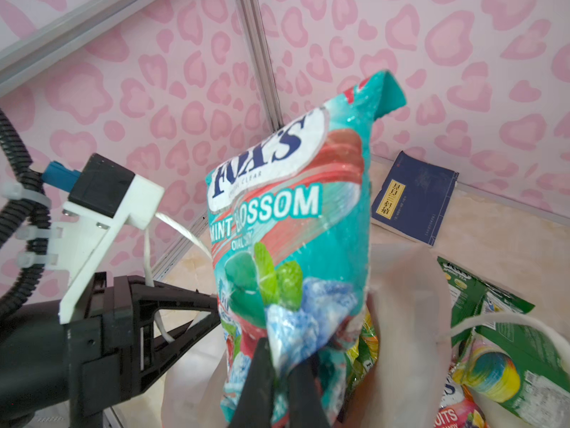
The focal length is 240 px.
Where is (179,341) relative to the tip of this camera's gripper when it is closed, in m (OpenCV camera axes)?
(-0.078, 0.042, 0.089)

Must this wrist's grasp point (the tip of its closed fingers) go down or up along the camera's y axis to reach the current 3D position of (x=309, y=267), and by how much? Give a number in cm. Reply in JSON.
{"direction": "up", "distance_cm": 3.6}

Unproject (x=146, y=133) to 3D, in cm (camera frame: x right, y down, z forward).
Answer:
(-28.3, -15.4, 47.9)

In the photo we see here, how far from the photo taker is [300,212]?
78 millimetres

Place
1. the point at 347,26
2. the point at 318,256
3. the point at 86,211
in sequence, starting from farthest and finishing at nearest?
the point at 347,26
the point at 86,211
the point at 318,256

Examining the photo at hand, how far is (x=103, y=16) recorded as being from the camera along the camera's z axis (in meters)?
0.340

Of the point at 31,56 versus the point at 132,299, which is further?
the point at 31,56

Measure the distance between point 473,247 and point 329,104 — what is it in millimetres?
505

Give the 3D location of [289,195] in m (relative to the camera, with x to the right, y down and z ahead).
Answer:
(0.001, -0.006, 0.082)

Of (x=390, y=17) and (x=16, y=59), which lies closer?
(x=16, y=59)

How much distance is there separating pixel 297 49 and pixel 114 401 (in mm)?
634

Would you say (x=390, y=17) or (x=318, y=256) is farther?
(x=390, y=17)

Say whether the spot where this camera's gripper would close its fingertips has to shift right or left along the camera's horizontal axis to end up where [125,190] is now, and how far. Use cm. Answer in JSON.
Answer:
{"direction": "left", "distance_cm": 9.8}

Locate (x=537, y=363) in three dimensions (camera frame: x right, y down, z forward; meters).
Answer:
(0.326, 0.180, 0.318)

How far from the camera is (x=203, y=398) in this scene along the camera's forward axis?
0.682 feet

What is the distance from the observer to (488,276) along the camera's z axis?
423 millimetres

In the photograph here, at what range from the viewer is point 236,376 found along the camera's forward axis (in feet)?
0.308

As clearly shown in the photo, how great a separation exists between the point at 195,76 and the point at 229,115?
0.129m

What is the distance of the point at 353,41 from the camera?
0.472 meters

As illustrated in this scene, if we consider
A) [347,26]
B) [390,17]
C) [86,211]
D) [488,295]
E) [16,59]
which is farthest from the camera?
[347,26]

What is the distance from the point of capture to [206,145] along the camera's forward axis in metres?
0.607

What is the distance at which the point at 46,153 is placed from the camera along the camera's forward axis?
37.1 cm

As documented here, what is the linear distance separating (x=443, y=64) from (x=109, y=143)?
0.606m

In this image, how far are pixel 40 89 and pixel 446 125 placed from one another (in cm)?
68.8

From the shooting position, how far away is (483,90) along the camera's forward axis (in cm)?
40.8

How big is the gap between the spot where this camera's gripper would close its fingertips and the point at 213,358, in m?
0.152

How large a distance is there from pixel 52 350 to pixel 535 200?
710mm
